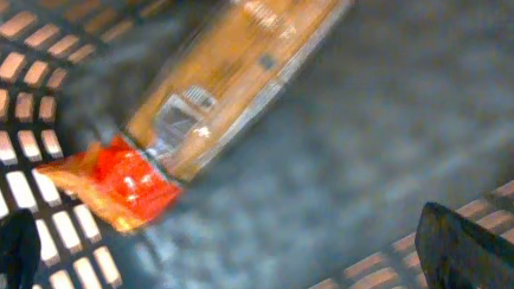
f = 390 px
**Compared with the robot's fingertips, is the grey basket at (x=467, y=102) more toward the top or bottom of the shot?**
Top.

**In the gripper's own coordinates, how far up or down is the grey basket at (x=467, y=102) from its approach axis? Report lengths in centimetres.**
Down by 5.2 cm.

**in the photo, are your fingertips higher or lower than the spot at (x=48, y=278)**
Higher.

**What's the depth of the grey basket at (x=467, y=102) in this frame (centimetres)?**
26.6 cm.

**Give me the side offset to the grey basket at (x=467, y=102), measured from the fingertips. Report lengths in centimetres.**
Right by 16.5 cm.

